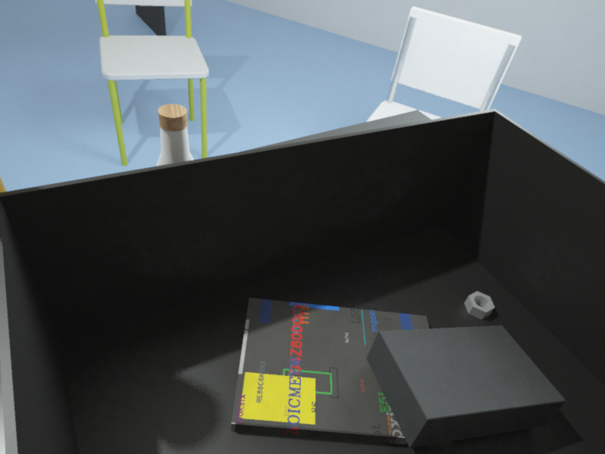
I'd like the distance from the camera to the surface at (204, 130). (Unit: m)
2.121

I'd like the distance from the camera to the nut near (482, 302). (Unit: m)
0.631

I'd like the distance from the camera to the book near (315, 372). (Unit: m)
0.503

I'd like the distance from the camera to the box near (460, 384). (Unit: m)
0.453

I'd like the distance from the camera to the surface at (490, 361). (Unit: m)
0.493

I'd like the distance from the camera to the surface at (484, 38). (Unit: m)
1.651

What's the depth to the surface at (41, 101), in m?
2.430

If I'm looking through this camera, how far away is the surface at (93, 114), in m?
2.399

